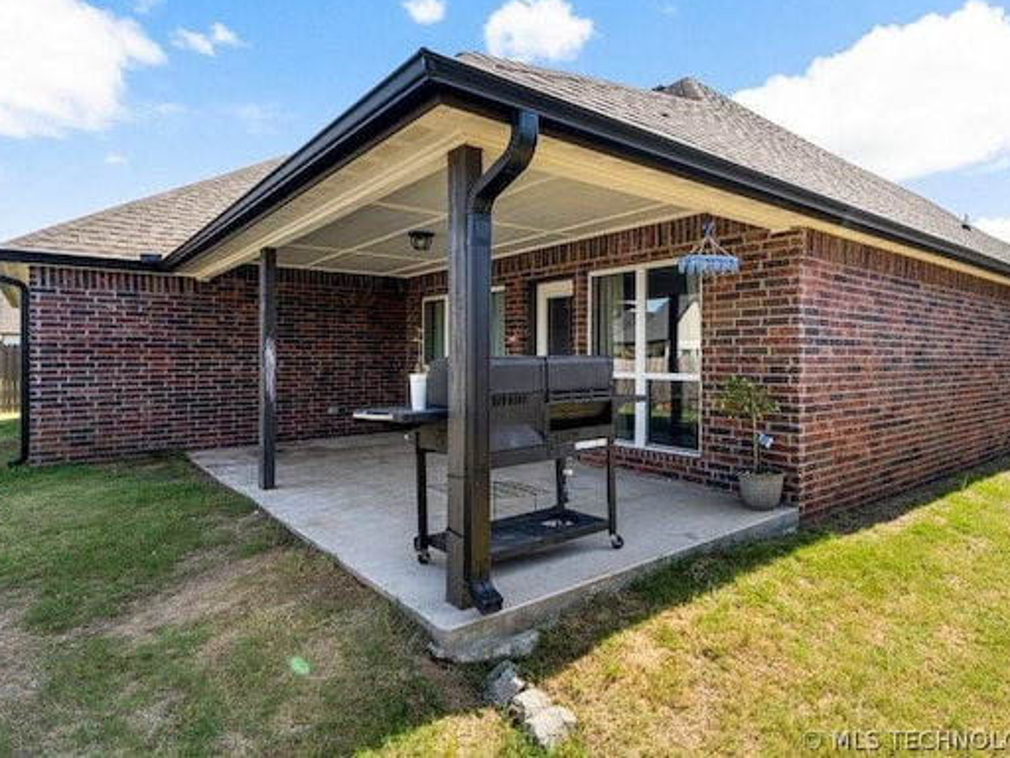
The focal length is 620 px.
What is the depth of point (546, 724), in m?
2.545
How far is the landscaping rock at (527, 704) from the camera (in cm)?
264.5
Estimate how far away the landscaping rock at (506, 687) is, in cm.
277.0
